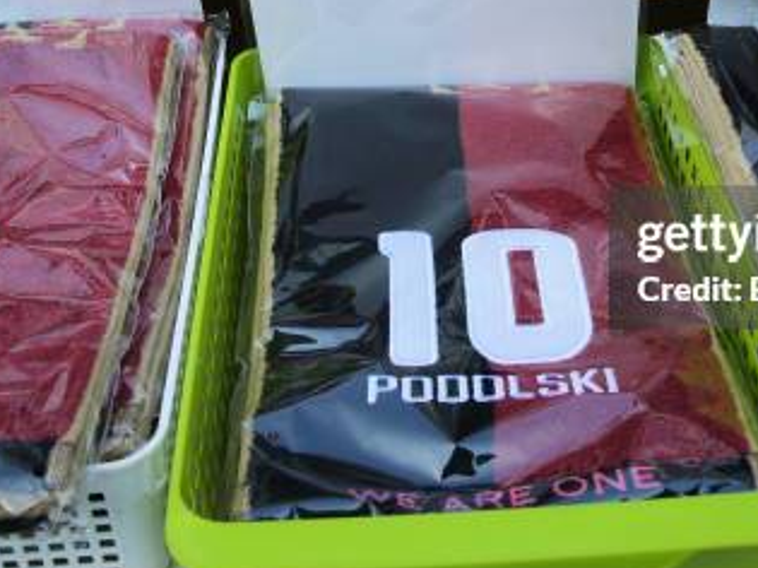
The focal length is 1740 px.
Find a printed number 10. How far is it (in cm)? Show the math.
Location: (489, 297)
Edge pixels: (391, 292), (588, 304)
Span in pixels = sqrt((588 - 391)^2 + (304 - 292)^2) = 197 px
Actual span: about 8.4 cm
Depth = focal length * actual span / span in pixels = 1740 * 8.4 / 197 = 74.2 cm
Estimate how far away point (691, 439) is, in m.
0.691
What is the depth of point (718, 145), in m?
0.800
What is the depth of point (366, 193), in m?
0.792
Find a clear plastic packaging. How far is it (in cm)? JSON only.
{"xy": [465, 316], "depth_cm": 73.3}
